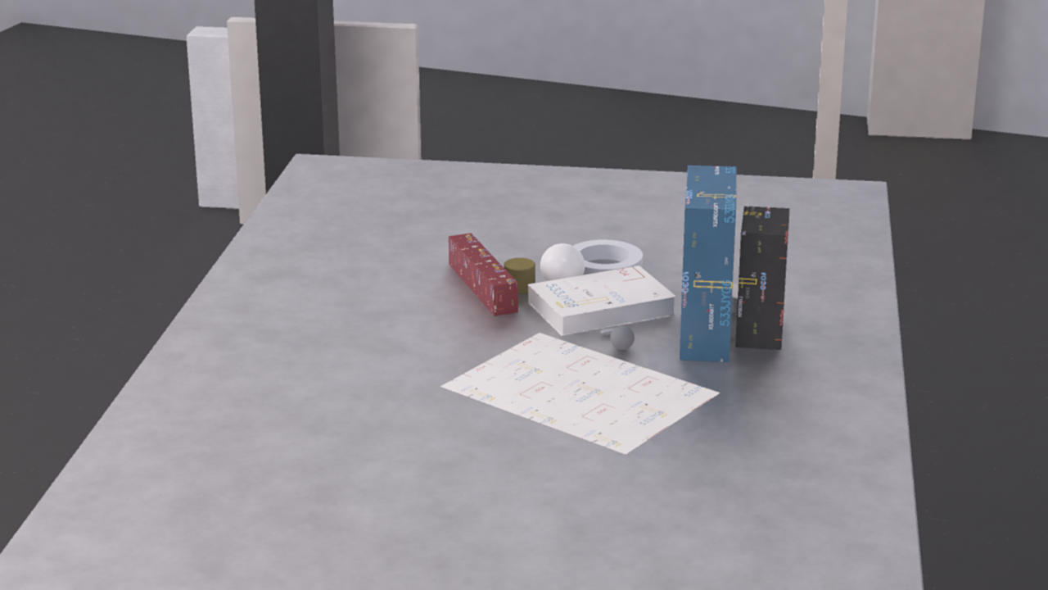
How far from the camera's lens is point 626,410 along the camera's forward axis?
243.4 cm

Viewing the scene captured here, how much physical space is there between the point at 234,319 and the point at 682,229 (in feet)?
2.417

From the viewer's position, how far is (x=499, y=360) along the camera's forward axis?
2.569 metres

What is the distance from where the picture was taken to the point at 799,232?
9.797 ft

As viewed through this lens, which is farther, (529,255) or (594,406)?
(529,255)

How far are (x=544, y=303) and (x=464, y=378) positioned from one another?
0.736 ft

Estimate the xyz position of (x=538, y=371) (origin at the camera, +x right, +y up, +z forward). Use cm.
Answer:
(1.9, -10.2, 253.7)

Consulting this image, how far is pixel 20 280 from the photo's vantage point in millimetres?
4599

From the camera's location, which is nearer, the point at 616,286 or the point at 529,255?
the point at 616,286

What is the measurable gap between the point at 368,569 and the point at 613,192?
1196mm

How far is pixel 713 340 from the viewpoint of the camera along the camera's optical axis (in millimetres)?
2551

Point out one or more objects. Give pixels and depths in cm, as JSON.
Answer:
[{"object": "box", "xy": [708, 263], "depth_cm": 250.7}, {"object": "book", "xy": [601, 300], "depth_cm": 267.8}]

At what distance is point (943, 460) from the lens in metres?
3.777

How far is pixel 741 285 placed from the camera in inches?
101.06

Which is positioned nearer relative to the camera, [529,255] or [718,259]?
[718,259]

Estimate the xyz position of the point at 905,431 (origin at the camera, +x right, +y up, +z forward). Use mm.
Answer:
(476, -170, 2383)

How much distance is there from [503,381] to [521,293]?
28.3 cm

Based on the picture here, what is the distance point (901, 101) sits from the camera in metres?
5.501
